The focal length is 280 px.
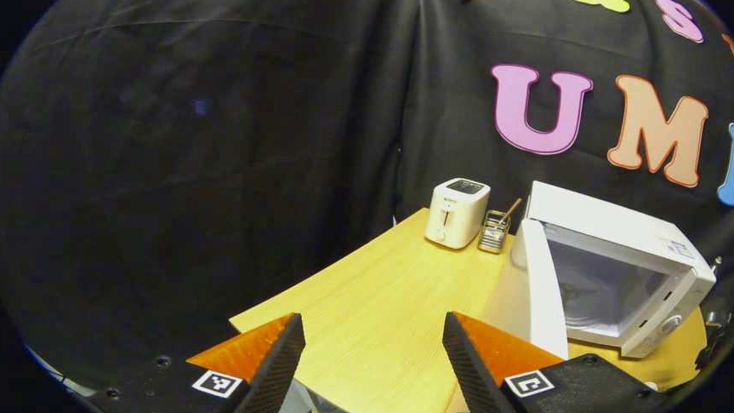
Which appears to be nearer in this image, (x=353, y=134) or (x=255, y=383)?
(x=255, y=383)

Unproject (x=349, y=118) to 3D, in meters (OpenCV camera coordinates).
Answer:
(-0.052, -0.283, 0.737)

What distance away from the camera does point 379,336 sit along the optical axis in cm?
39.4

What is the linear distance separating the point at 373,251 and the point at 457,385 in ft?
1.306

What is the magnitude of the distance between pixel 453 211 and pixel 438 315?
0.300 meters

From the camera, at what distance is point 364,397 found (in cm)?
28.0

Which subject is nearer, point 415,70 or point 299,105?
point 299,105

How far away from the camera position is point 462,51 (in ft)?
2.430

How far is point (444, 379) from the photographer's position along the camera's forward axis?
0.309 meters

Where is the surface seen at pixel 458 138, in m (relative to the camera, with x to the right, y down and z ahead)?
(0.304, -0.258, 0.847)

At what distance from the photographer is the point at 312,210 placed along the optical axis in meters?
0.712

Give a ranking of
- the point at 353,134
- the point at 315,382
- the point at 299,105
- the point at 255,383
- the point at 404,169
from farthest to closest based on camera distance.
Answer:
the point at 404,169
the point at 353,134
the point at 299,105
the point at 315,382
the point at 255,383

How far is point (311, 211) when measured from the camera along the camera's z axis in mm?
713

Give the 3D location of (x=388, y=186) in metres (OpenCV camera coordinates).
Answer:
(0.078, -0.082, 0.994)

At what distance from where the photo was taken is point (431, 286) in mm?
525

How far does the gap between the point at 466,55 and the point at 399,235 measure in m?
0.706

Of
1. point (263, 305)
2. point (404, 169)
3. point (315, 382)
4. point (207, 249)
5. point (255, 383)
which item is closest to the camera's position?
point (255, 383)

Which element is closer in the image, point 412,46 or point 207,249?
point 207,249

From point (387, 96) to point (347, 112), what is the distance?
0.184 meters

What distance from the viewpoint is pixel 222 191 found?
1.674ft

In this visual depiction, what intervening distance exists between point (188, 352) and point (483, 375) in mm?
790

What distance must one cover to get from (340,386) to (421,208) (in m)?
0.790

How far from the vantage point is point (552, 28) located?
0.505 m
